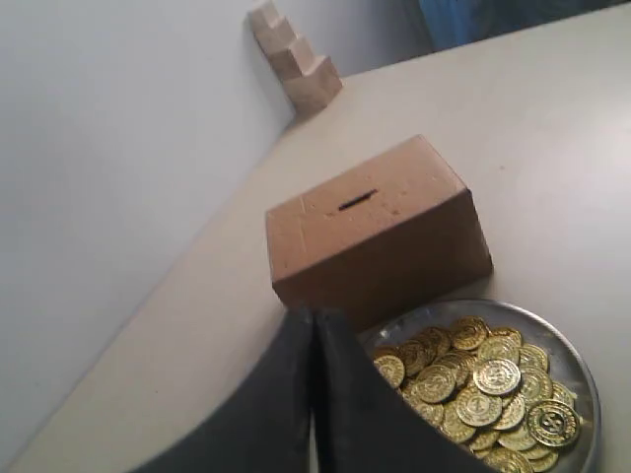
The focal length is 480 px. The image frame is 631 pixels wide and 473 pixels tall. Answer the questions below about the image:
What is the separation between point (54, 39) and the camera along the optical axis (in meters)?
0.619

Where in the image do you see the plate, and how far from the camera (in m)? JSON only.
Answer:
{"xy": [564, 369], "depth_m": 0.363}

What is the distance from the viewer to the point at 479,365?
0.392 meters

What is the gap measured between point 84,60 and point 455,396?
23.81 inches

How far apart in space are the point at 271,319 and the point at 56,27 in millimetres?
457

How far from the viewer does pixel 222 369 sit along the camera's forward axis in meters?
0.541

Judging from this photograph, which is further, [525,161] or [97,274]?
[97,274]

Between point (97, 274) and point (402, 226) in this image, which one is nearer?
point (402, 226)

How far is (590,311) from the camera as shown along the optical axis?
394 mm

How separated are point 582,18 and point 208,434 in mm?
892

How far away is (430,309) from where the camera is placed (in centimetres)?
45.3

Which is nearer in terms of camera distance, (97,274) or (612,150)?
(612,150)

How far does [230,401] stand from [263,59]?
93.6 cm

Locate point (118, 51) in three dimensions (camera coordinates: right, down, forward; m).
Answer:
(-0.276, -0.231, 0.693)

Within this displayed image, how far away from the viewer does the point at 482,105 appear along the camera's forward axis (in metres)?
0.708

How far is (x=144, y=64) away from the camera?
2.383ft

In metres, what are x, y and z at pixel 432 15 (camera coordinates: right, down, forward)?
(0.439, -0.738, 1.808)

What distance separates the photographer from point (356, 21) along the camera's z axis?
1286 mm
